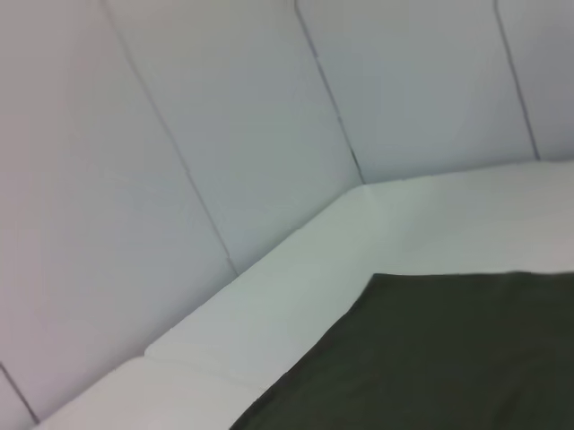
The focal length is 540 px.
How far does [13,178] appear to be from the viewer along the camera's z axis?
0.729m

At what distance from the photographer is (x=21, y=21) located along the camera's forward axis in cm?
73.8

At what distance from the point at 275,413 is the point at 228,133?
0.544 metres

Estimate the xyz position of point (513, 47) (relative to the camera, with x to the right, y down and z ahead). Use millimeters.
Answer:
(336, -258, 834)

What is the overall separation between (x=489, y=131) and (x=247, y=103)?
1.388 ft

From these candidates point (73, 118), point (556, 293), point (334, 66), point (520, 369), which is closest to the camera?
point (520, 369)

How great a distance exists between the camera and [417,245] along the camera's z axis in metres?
0.781

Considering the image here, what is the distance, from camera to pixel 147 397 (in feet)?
2.246

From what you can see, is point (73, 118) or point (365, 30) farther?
point (365, 30)

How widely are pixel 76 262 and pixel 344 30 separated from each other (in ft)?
2.034

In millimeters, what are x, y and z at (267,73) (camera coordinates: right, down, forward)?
(-45, -268, 1013)

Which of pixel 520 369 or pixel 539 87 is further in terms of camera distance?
pixel 539 87

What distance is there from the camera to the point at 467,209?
0.833m

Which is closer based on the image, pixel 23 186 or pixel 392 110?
pixel 23 186

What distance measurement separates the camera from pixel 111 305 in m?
0.817

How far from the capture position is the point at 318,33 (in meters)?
1.051

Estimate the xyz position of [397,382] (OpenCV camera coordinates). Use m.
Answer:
(0.100, 0.157, 0.518)

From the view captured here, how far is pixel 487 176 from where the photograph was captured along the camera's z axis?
3.049ft

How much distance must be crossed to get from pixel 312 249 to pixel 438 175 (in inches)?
11.60

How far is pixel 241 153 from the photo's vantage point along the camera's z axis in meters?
0.975

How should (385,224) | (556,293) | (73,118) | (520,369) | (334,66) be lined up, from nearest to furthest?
(520,369)
(556,293)
(73,118)
(385,224)
(334,66)

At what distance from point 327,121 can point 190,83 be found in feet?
1.050

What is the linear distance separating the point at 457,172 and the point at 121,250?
60.4 centimetres
